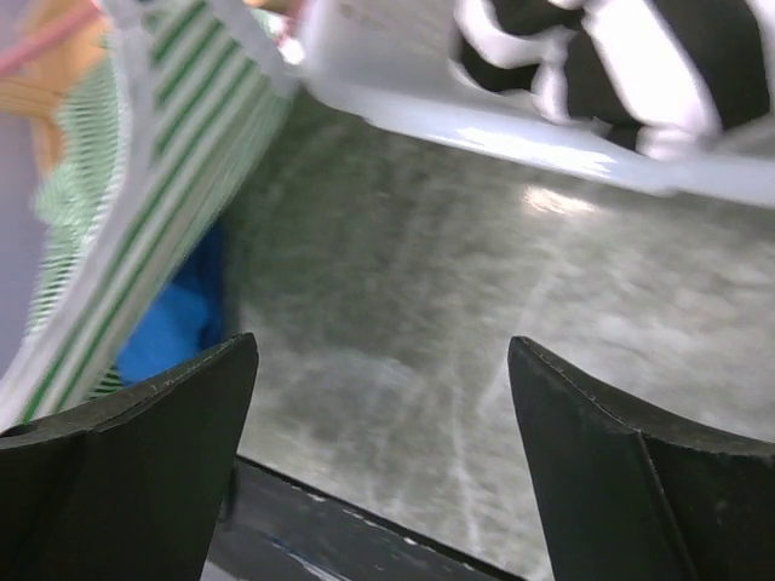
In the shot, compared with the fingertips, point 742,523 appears lower.
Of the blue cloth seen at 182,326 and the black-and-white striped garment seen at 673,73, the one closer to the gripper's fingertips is the black-and-white striped garment.
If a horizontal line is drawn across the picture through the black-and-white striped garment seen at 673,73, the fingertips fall below it.
